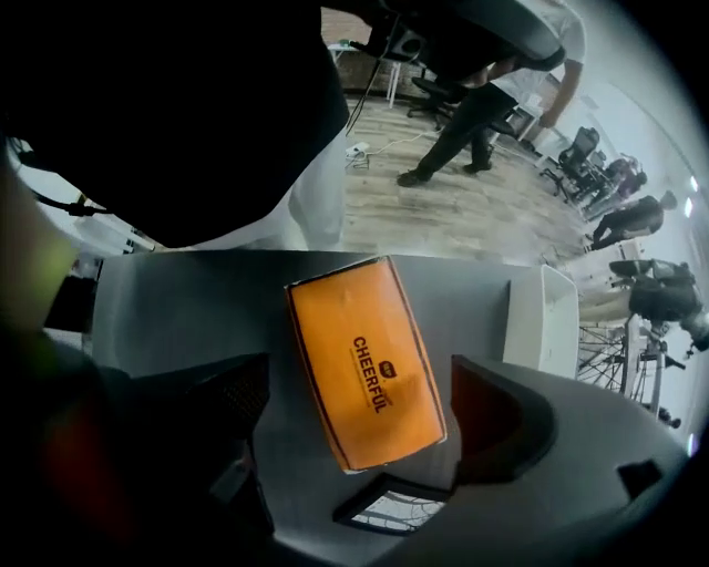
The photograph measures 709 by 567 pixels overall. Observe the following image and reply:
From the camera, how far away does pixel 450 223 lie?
1148 mm

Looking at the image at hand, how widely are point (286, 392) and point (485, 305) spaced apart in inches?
11.22

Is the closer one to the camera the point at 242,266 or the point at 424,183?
the point at 242,266

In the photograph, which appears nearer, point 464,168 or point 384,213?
point 384,213

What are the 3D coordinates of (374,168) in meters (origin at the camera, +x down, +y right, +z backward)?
(-0.936, 0.171, -1.274)

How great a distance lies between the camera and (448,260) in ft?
0.718

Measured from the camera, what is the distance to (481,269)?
0.216 metres

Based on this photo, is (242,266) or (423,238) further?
(423,238)

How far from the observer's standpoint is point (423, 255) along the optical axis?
106.3 cm

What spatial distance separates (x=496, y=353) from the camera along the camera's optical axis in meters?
0.182

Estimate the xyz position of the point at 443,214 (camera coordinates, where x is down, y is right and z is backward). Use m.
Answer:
(-0.503, 0.688, -1.169)

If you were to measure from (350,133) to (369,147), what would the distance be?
0.328 metres

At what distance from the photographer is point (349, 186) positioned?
1214 mm

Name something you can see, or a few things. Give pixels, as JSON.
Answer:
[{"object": "flat orange cardboard packet", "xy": [366, 354]}]

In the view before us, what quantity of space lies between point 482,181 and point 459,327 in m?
1.958

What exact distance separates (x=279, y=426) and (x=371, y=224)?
1.136 meters

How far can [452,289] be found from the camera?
20.8 cm

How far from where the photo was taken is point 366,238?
109.2 cm
